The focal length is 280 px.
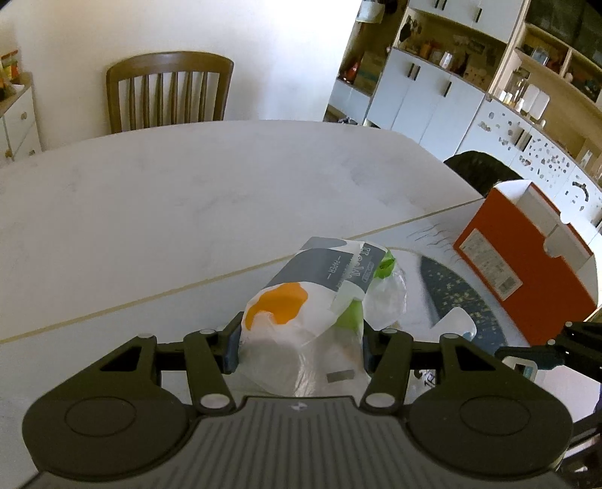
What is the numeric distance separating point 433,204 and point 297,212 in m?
0.247

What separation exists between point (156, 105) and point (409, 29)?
94.06 inches

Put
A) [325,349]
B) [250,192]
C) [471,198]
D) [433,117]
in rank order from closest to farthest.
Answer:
[325,349] < [250,192] < [471,198] < [433,117]

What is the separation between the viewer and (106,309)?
17.6 centimetres

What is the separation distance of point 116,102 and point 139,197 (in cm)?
75.0

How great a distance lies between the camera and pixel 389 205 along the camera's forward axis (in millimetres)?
371

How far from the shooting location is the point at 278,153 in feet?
1.284

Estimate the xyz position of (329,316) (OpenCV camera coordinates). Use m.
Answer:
(0.012, 0.027, 0.111)

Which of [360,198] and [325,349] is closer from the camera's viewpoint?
[325,349]

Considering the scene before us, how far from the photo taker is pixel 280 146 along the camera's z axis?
0.407 m

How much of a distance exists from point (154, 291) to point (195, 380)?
0.526 feet

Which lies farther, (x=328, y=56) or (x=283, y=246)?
(x=328, y=56)

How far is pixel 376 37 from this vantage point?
2.159m

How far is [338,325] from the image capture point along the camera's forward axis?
110 millimetres

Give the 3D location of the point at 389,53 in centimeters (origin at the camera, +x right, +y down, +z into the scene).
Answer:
(83.3, -179.9, 200.9)

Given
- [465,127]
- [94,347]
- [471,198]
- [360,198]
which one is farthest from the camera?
[465,127]

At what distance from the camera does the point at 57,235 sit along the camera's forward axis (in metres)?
0.201

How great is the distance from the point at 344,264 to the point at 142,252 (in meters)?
0.180

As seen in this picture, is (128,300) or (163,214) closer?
(128,300)

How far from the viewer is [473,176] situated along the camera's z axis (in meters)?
0.735

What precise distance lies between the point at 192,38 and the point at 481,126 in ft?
6.341

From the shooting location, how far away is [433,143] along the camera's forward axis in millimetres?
2009

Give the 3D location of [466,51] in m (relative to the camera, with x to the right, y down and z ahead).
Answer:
(1.462, -1.726, 1.645)
